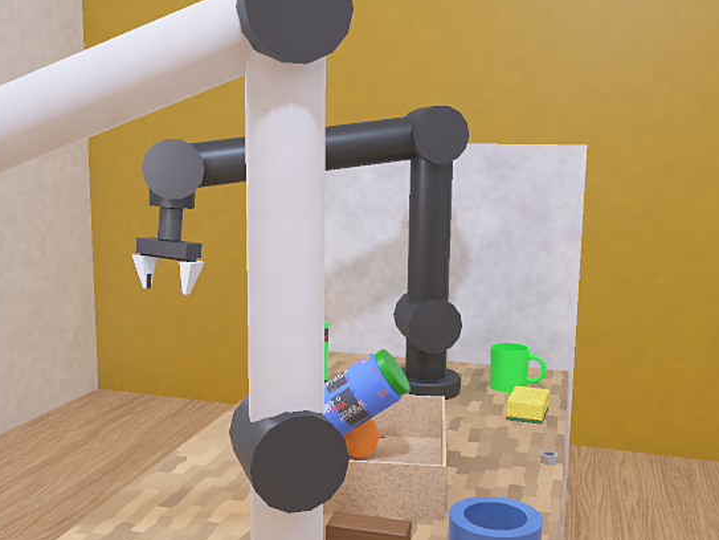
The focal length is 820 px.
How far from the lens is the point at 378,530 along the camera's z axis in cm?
98.0

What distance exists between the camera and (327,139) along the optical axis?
1.494 metres

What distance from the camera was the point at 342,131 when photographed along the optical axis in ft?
4.939

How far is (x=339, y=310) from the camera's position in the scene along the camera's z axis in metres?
1.925

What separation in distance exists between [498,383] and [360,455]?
0.474 meters

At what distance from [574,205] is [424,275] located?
40.7 centimetres

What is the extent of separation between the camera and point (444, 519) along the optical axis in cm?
108.2

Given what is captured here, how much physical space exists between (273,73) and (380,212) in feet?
3.811

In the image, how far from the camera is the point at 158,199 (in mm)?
1456

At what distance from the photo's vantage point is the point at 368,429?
1.263 m

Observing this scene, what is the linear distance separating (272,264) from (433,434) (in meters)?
0.724

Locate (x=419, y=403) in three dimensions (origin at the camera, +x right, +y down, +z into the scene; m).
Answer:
(0.099, 0.221, 1.368)

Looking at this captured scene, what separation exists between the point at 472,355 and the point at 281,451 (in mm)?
1161

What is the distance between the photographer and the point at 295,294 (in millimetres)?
743

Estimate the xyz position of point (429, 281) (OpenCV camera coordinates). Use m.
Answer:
(0.134, 0.021, 1.570)

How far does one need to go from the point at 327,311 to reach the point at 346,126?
554 mm

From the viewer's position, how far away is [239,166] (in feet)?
4.823

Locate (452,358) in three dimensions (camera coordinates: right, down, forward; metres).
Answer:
(0.211, 0.200, 1.872)
